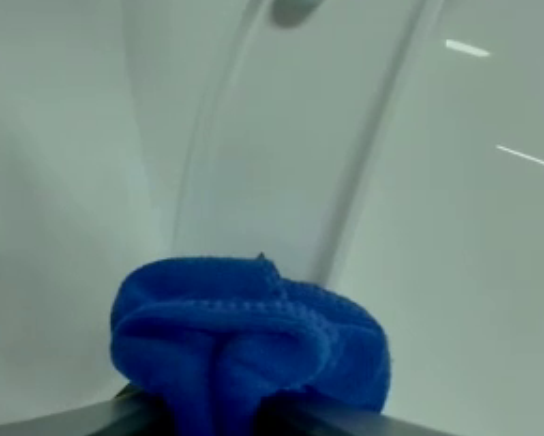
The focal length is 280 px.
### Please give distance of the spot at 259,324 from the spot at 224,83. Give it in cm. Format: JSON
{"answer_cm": 43}

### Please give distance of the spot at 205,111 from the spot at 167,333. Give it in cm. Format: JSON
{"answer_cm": 44}

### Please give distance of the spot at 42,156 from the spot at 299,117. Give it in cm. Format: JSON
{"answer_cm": 40}

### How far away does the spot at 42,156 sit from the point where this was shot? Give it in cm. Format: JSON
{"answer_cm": 36}

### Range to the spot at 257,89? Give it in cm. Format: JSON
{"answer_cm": 42}

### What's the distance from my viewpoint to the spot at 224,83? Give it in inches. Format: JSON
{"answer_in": 17}

